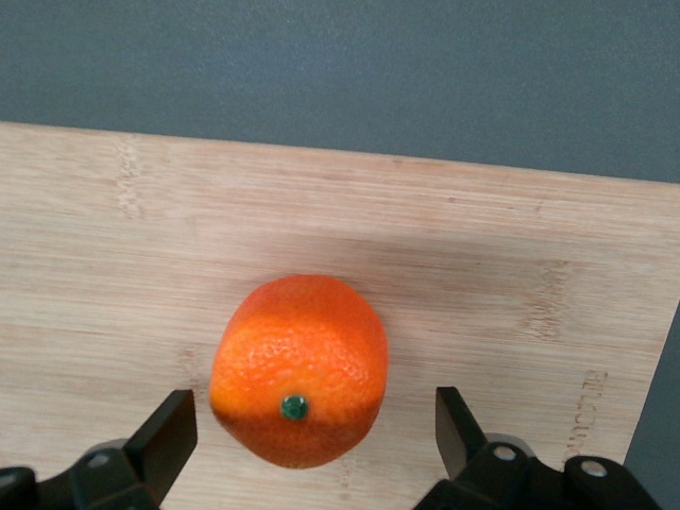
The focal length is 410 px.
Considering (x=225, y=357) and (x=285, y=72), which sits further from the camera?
(x=285, y=72)

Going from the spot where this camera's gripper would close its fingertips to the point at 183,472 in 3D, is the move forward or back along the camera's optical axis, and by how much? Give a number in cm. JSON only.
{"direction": "forward", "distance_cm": 4.8}

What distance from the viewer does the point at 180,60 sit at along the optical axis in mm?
169

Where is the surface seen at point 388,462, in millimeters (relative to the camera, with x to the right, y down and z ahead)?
(22, 101, 204)

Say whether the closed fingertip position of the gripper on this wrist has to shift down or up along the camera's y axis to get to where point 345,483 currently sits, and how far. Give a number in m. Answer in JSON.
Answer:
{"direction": "down", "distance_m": 0.053}

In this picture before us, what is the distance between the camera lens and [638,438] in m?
0.21

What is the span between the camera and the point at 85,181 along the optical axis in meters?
0.17

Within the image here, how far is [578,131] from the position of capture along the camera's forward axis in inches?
6.69

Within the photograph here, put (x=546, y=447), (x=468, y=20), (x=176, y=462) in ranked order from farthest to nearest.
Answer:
(x=546, y=447), (x=468, y=20), (x=176, y=462)

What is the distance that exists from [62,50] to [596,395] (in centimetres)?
27.8

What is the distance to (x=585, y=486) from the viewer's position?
91mm

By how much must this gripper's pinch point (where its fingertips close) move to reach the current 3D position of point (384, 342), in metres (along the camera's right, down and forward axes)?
(0.026, -0.030, -0.005)

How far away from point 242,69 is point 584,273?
0.17 metres

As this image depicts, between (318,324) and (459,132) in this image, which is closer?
(318,324)

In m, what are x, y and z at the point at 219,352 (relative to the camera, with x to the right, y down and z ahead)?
(-0.043, 0.032, 0.144)

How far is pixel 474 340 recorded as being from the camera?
18.3 cm

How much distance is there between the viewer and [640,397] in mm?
189

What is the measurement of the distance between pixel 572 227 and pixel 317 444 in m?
0.13

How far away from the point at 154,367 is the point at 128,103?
0.12 m

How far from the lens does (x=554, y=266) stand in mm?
173

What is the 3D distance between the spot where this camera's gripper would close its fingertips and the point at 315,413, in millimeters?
34

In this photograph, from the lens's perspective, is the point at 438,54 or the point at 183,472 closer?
the point at 438,54

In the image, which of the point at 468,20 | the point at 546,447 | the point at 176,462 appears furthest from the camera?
the point at 546,447

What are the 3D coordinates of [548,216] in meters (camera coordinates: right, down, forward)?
(0.084, -0.018, 0.167)

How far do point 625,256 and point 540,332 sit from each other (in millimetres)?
46

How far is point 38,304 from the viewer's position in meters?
0.19

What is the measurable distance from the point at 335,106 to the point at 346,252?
0.200 feet
